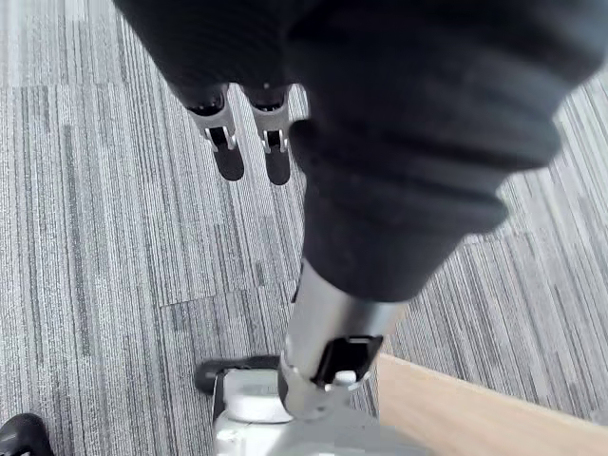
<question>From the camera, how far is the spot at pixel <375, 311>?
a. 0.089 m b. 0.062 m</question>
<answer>b.</answer>
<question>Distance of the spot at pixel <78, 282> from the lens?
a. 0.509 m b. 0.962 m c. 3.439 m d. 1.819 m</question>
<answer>a.</answer>
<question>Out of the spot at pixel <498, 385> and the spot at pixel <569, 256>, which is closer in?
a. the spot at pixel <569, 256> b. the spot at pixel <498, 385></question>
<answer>b.</answer>
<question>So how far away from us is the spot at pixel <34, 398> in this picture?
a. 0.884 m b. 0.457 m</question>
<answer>b.</answer>
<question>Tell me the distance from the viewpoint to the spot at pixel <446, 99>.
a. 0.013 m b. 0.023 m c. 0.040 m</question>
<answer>c.</answer>
